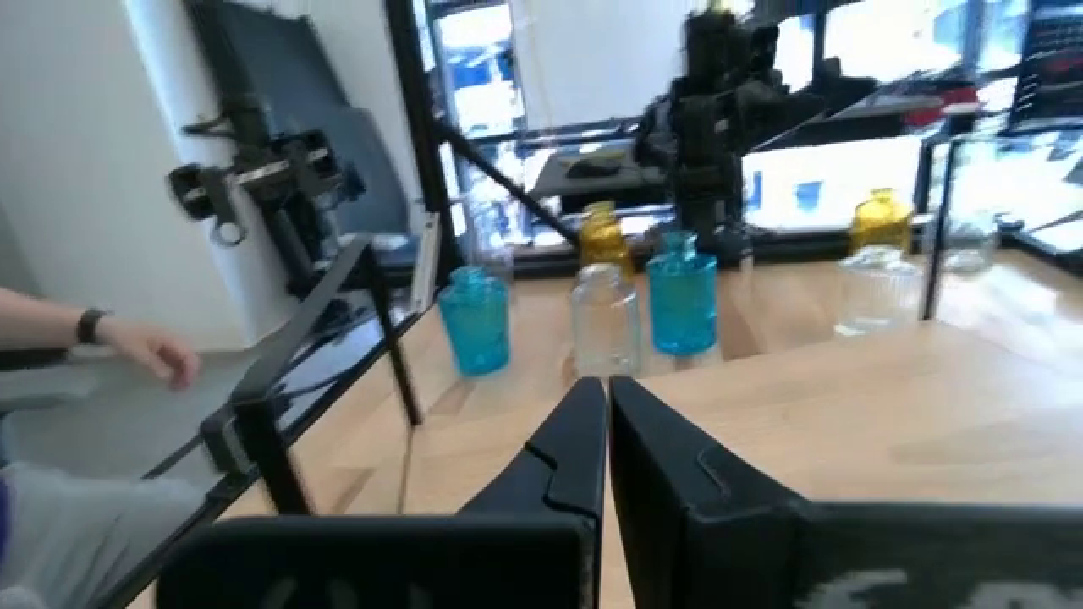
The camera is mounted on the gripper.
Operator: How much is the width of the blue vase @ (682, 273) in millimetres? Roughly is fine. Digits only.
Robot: 59
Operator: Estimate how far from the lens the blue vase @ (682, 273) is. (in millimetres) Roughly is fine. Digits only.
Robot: 499
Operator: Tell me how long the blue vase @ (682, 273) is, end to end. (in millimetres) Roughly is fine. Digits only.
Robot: 115
